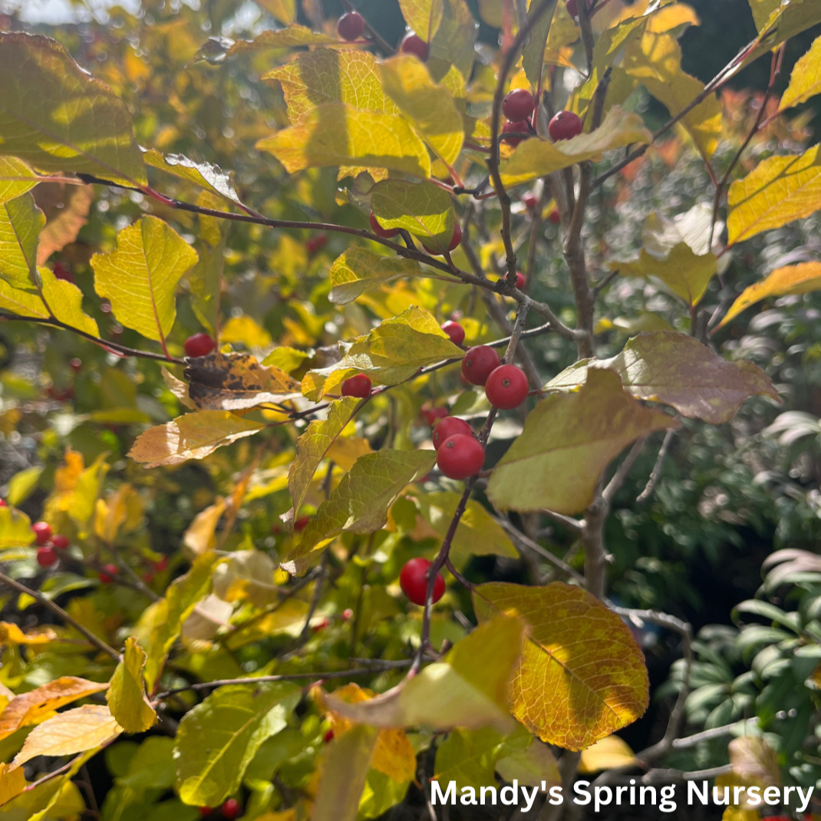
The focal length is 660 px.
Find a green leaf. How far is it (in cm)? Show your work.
Location: (678, 375)
Edges: (550, 380), (775, 390)
Size in the image = √((775 - 550)² + (390 - 380)²) = 225 px
Actual size ≈ 3.7 cm
Depth = focal length × actual size / size in the image = 660 × 3.7 / 225 = 10.9 cm
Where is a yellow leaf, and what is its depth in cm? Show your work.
Location: (569, 663)
Edges: (500, 582), (617, 728)
Size in the image = √((617 - 500)² + (728 - 582)²) = 187 px
Actual size ≈ 3.4 cm
Depth = focal length × actual size / size in the image = 660 × 3.4 / 187 = 12.0 cm
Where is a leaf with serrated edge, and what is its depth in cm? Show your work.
Location: (570, 446)
Edges: (496, 506), (634, 399)
Size in the image = √((634 - 496)² + (506 - 399)²) = 175 px
Actual size ≈ 2.8 cm
Depth = focal length × actual size / size in the image = 660 × 2.8 / 175 = 10.6 cm
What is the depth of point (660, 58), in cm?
15.6
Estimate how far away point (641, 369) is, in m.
0.112
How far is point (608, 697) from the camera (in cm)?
11.8
